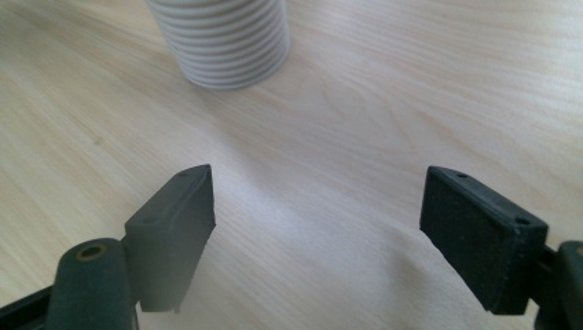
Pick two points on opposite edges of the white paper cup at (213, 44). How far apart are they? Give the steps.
Actual span ≈ 6.8 cm
Opposite edges: (168, 44), (289, 44)
Apparent span = 289 - 168 = 121 px
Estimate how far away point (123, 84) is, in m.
0.189
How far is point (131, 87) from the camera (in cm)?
18.7
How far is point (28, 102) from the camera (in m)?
0.190
